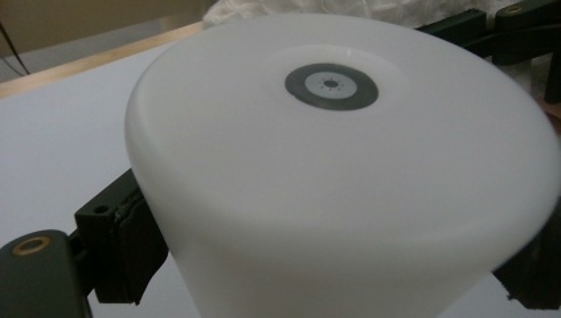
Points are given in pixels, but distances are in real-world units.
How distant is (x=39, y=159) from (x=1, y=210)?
0.048 m

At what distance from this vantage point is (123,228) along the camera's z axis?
7.2 cm

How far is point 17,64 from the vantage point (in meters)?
1.207

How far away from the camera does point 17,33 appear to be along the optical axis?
1.141 m

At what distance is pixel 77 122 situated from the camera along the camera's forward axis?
25.5 cm

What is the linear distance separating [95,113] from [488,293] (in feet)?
1.065

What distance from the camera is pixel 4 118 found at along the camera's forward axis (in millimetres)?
259

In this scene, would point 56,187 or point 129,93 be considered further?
point 129,93

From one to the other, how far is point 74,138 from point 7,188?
0.058 metres

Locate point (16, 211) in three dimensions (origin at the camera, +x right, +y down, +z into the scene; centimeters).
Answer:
(-17.0, 3.4, 18.4)

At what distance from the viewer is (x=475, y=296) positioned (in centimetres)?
14.8

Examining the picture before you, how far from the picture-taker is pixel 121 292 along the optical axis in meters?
0.078

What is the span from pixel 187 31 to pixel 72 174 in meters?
0.342

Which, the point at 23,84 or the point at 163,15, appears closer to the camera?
the point at 23,84

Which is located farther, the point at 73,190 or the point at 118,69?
the point at 118,69

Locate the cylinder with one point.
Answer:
(343, 164)

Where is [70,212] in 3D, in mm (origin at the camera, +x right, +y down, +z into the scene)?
(-135, 35, 184)

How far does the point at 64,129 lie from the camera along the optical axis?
0.812 feet
